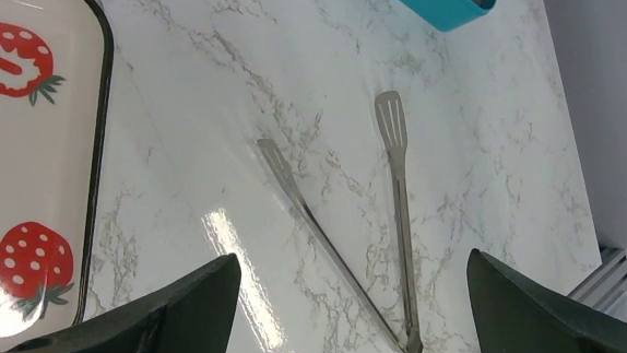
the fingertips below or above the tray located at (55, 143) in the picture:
below
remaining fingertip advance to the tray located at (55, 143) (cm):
13.9
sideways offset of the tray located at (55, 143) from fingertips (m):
0.204 to the left
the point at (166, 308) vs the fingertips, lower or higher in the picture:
lower
